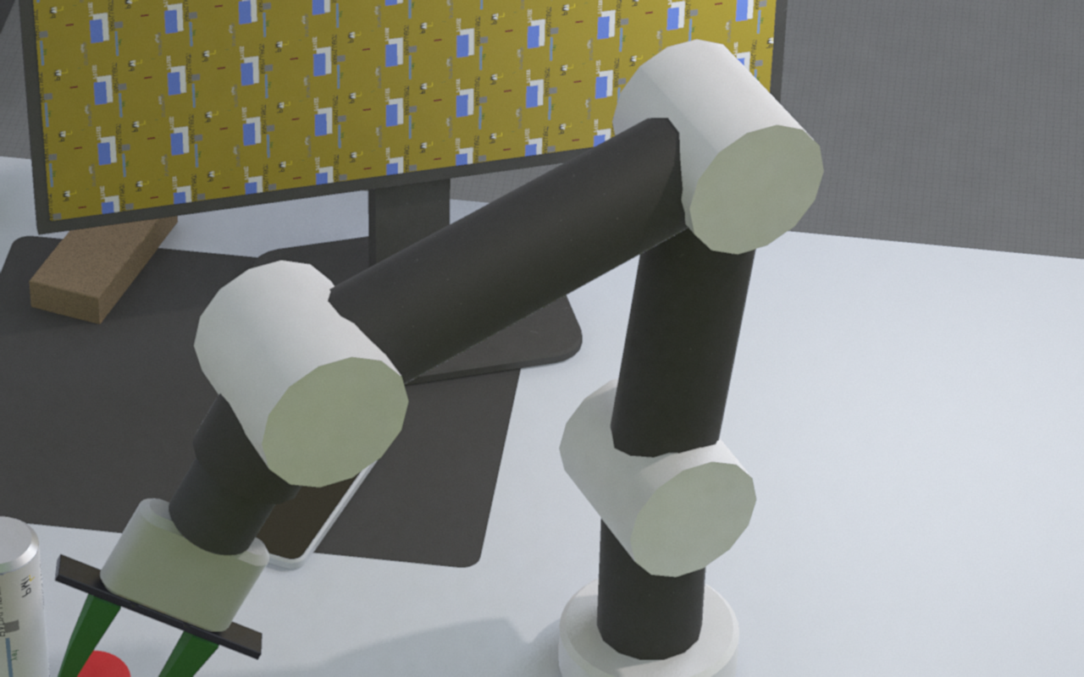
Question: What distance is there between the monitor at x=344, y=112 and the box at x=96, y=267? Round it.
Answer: Looks like 25 centimeters.

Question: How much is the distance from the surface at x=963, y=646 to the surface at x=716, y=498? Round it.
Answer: Best guess: 25 centimeters.

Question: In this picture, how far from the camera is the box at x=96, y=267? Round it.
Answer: Roughly 277 centimeters.

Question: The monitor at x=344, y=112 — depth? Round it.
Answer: Close to 265 centimeters.

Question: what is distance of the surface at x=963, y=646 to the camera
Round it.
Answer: Its depth is about 251 centimeters.

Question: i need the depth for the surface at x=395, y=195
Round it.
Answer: Estimated at 272 centimeters.

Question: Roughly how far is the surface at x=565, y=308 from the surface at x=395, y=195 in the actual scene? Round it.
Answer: Around 15 centimeters.

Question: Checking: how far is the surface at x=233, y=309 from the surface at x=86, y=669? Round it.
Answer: 28 centimeters or so.

